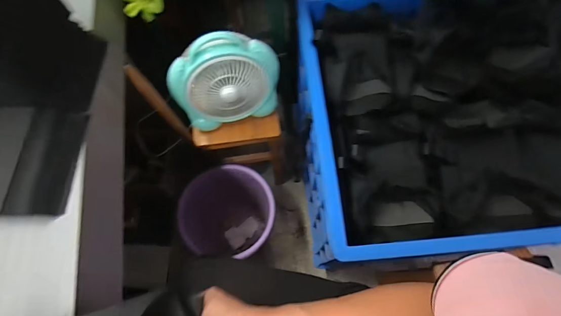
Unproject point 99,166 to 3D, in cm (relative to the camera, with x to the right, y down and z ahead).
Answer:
(-28.0, 1.3, 47.7)

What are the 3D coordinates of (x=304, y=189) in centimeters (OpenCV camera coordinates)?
(8.6, 11.4, 112.4)

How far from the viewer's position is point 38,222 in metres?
0.40

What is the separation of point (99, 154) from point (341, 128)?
1.538 feet

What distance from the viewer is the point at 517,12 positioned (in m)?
0.67

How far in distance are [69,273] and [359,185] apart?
505 mm

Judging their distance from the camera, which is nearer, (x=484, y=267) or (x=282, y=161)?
(x=484, y=267)

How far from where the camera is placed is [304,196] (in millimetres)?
1125

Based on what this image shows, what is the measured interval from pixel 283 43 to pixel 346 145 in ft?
1.55

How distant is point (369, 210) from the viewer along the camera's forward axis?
608mm

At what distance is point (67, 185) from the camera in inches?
16.97

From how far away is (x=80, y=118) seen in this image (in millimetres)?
465

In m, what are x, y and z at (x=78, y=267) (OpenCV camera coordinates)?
(-0.259, 0.140, 0.396)

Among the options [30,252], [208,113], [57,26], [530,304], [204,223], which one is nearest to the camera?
[530,304]

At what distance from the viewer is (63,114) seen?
44.8cm

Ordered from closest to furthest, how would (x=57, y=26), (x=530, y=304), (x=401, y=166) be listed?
(x=530, y=304) → (x=57, y=26) → (x=401, y=166)

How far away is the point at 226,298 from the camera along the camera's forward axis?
1.167 ft

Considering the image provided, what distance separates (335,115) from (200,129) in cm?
35.5

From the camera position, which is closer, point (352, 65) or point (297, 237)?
point (352, 65)

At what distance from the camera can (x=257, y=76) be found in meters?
0.69

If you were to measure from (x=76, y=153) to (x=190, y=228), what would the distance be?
18.54 inches

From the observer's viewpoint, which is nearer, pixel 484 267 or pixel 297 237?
pixel 484 267

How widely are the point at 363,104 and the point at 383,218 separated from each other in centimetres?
25.3
